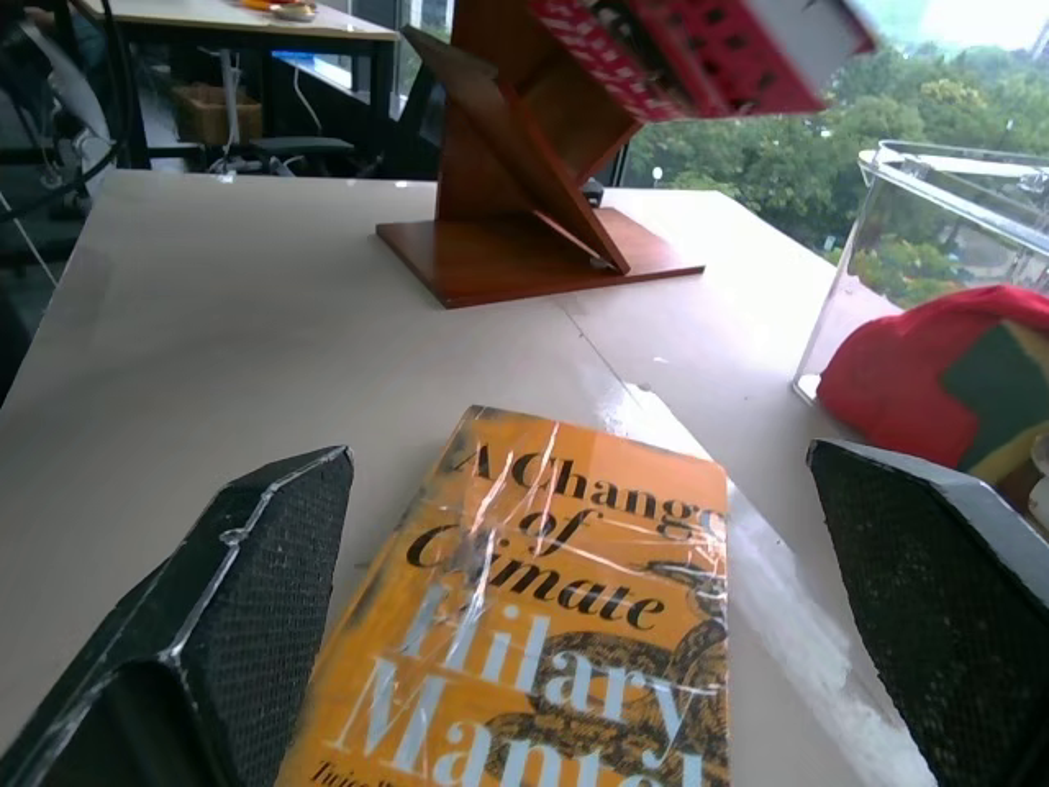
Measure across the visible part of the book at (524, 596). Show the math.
Physical span ≈ 13.8 cm
Edges: (356, 596), (725, 596)
Span in the image = 725 − 356 = 369 px
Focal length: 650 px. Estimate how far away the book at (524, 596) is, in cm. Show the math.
Distance from the camera = focal length × physical span / span in the image = 650 × 13.8 / 369 = 24.3 cm
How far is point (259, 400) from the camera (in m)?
0.36
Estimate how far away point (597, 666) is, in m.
0.21
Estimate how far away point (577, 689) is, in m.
0.21
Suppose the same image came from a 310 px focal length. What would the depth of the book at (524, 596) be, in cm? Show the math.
Distance from the camera = focal length × physical span / span in the image = 310 × 13.8 / 369 = 11.6 cm
